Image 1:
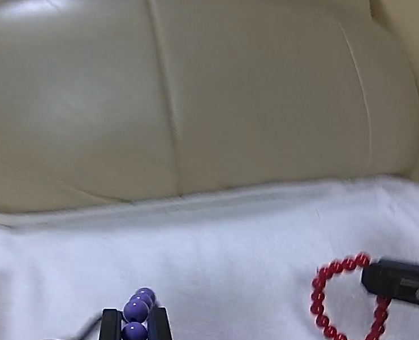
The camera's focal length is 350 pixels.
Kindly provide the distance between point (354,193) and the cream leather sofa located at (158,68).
28 cm
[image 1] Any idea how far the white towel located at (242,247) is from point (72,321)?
16 cm
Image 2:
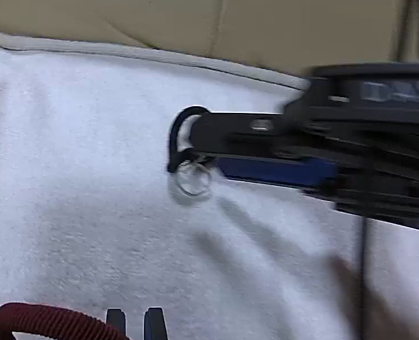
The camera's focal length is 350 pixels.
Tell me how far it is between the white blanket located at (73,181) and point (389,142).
14 cm
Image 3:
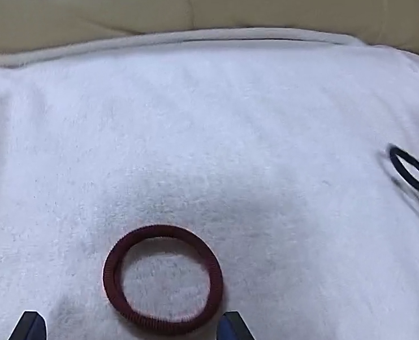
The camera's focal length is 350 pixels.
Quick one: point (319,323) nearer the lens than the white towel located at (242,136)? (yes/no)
yes
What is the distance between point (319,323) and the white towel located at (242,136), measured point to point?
12 cm
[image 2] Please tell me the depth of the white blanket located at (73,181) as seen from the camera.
16 cm
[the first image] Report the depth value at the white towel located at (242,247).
32 cm
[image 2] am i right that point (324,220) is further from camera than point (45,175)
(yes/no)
yes
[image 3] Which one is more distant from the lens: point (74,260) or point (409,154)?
point (409,154)
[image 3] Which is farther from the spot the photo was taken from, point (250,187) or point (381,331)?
point (250,187)
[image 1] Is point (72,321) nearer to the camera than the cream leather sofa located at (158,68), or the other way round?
point (72,321)
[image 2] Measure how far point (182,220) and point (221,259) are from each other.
3 cm
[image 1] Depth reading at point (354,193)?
42 cm
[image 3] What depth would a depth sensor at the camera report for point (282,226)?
17 cm
